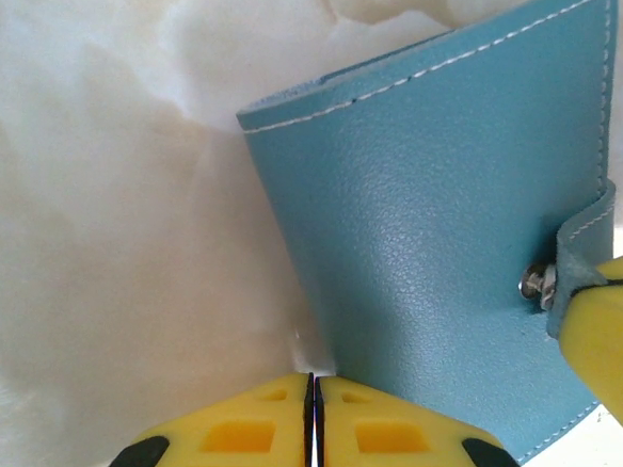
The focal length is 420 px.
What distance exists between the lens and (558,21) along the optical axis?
0.230 ft

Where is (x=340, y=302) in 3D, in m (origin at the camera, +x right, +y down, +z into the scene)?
(0.005, 0.012, 0.076)

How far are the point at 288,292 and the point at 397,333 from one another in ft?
0.088

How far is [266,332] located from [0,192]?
0.056 m

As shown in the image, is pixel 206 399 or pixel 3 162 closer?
pixel 3 162

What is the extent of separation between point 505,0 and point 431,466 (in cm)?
9.8

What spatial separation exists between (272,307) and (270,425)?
2.8cm

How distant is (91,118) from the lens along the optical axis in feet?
0.232

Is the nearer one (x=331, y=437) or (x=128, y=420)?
(x=331, y=437)

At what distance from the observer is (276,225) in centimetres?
8.8

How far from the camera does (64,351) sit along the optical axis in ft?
0.257

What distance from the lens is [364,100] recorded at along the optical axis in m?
0.061

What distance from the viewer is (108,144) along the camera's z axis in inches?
2.86

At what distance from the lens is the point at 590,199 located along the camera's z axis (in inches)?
3.41

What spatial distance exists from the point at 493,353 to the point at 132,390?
0.075m

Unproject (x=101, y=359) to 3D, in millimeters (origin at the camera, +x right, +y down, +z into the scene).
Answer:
(-41, 25, 81)

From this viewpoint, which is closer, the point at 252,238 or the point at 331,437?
the point at 331,437

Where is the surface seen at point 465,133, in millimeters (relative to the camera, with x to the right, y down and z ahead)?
(25, -16, 69)

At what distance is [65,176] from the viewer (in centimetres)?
7.1

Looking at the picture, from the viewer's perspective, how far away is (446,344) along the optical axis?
8.1 cm

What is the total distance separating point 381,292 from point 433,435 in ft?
0.079
